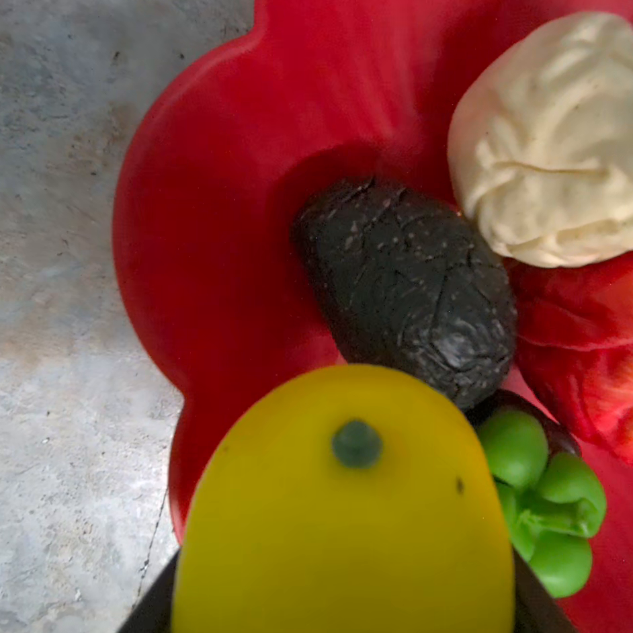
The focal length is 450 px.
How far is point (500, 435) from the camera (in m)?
0.137
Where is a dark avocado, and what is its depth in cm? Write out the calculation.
Position in the image: (408, 275)
Edges: (291, 237), (515, 333)
Apparent size = √((515 − 291)² + (333 − 237)²) = 244 px
Actual size ≈ 7.7 cm
Distance from the camera = focal length × actual size ÷ apparent size = 450 × 7.7 ÷ 244 = 14.2 cm
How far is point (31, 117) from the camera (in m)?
0.151
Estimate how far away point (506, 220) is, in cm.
13.3
